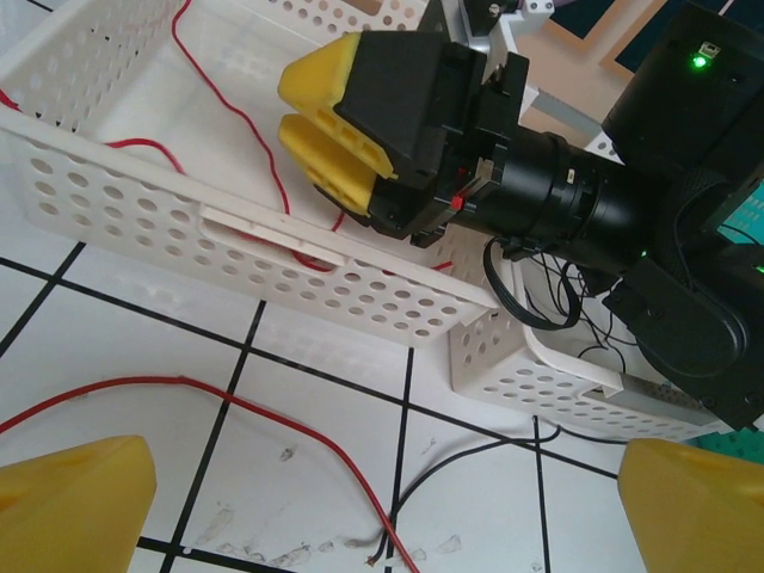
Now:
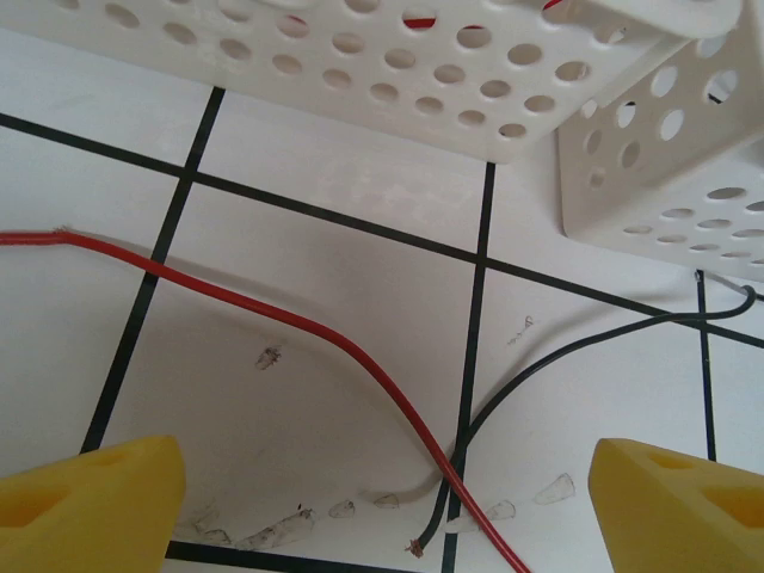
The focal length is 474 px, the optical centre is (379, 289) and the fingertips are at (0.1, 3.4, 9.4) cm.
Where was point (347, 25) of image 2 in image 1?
[343, 284]
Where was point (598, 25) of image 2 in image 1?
[455, 296]
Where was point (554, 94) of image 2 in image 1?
[441, 318]
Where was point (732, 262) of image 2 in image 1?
[547, 410]
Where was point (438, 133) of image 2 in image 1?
[383, 331]
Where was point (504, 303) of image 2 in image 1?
[419, 430]
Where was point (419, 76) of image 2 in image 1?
[375, 306]
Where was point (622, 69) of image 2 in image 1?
[470, 312]
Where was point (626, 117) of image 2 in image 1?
[479, 329]
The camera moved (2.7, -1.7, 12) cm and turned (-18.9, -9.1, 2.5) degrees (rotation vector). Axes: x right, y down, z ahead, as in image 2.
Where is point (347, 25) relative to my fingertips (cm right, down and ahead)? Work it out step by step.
In image 1: (343, 284)
Lens distortion: small
With the camera's turn undone = (343, 284) rotated by (18.9, 9.1, -2.5) degrees = (415, 121)
Shift in y = 121 - 25 = 96 px
Pixels from centre = 121 - 289 = -168 px
Depth = (focal length * move down - pixels from centre * move ahead) / shift = (474 * (-1.7) - (-168) * 12) / 96 = (-805.8 - (-2016)) / 96 = 1210.2 / 96 = 12.6 cm
Right of the camera = (x - centre x) * depth / focal length = (347 - 379) * 12.6 / 474 = -0.9 cm
Down from the camera = (y - centre y) * depth / focal length = (25 - 289) * 12.6 / 474 = -7.0 cm
Offset = (right, down, depth) - fingertips = (-0.9, -7.0, 12.6) - (0.1, 3.4, 9.4) = (-1.0, -10.4, 3.2) cm
If I closed now, would that point be between the fingertips? no
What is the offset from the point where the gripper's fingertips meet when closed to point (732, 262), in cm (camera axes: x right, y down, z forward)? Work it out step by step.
In image 1: (547, 410)
Lens distortion: small
With the camera's turn undone = (547, 410) rotated by (18.9, 9.1, -2.5) degrees = (634, 244)
Shift in x = 634 - 732 = -98 px
Pixels from centre = 634 - 379 = 255 px
Depth = (focal length * move right - pixels from centre * move ahead) / shift = (474 * 2.7 - 255 * 12) / (-98) = (1279.8 - 3060) / (-98) = -1780.2 / (-98) = 18.2 cm
Right of the camera: about 13.7 cm
Down from the camera: about -1.1 cm
Offset = (right, down, depth) - fingertips = (13.7, -1.1, 18.2) - (0.1, 3.4, 9.4) = (13.6, -4.5, 8.8) cm
If I closed now, would that point be between the fingertips? no
